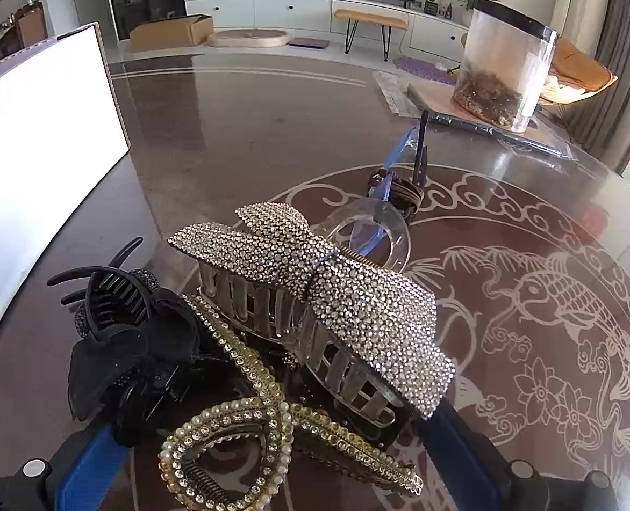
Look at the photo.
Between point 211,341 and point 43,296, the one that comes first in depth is point 211,341.
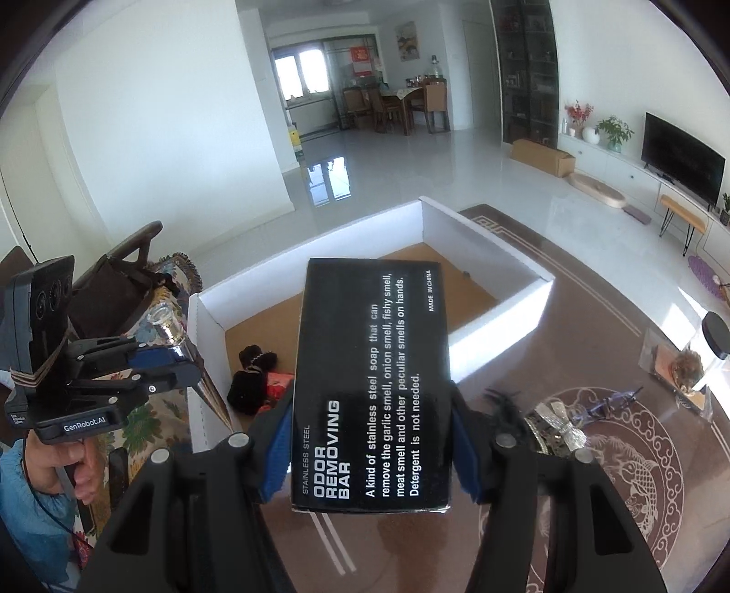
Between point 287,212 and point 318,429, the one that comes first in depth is point 318,429.
